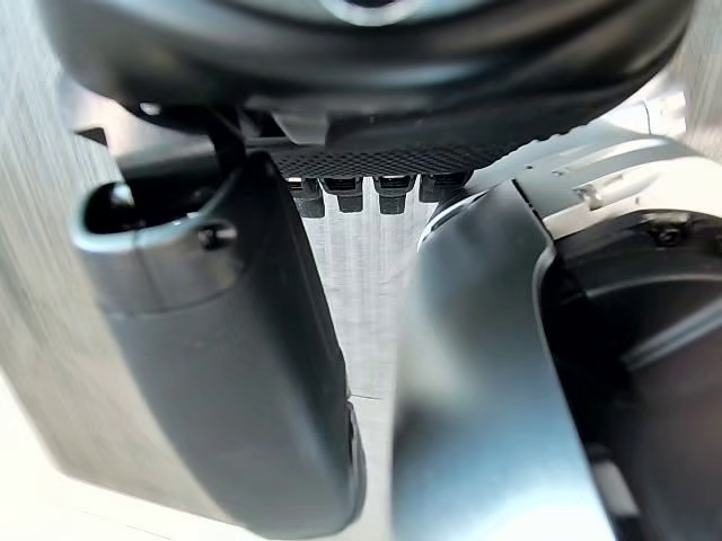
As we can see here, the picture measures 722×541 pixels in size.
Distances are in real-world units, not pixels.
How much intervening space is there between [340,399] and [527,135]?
0.223 feet

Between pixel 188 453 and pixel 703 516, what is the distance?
0.106m

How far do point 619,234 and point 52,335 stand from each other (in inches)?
55.10

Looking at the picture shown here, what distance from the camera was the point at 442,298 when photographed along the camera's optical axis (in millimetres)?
94

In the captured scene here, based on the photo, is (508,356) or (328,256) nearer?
(508,356)

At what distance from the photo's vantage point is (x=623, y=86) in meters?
0.054

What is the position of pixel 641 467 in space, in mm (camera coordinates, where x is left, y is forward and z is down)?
(-63, 77, 44)

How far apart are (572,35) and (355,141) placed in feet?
0.123

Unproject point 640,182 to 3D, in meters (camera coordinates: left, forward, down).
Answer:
(-0.092, 0.114, -0.032)

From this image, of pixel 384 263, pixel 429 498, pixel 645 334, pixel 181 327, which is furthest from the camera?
pixel 384 263

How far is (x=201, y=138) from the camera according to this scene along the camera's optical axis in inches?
1.98

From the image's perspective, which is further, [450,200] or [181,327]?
[450,200]

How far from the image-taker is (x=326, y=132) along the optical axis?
6.1 centimetres

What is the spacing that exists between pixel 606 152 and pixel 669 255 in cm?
5.0

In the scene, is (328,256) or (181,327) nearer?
(181,327)

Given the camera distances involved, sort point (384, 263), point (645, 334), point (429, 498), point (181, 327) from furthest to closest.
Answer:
point (384, 263)
point (645, 334)
point (429, 498)
point (181, 327)

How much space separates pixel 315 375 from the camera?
66mm

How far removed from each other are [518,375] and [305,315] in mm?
47

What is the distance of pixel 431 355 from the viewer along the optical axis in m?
0.088

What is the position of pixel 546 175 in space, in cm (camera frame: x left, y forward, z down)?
(-6.9, 13.1, -3.9)

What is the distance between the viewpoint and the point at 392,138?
0.065 meters

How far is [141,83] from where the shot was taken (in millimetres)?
46

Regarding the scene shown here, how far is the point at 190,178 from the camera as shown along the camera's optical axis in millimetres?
52
